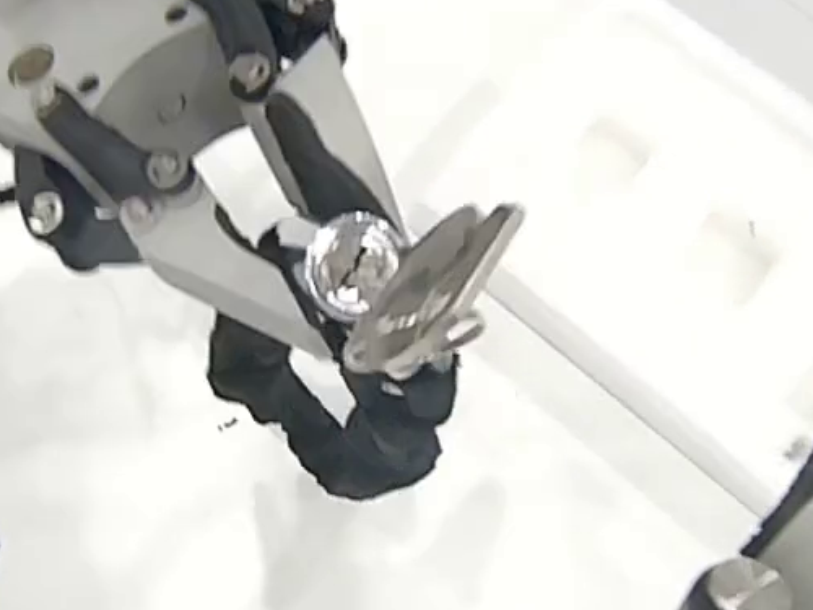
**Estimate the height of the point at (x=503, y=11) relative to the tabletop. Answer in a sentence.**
Relative to the tabletop, the height of the point at (x=503, y=11) is 0.0 cm.

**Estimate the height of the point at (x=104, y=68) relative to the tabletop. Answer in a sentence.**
Measured up from the tabletop, the point at (x=104, y=68) is at 29.3 cm.

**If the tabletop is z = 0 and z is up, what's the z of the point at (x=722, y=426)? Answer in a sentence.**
Measured up from the tabletop, the point at (x=722, y=426) is at 3.5 cm.

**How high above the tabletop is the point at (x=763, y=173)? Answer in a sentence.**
Relative to the tabletop, the height of the point at (x=763, y=173) is 3.2 cm.

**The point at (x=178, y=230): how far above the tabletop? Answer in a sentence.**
Relative to the tabletop, the height of the point at (x=178, y=230) is 29.4 cm.

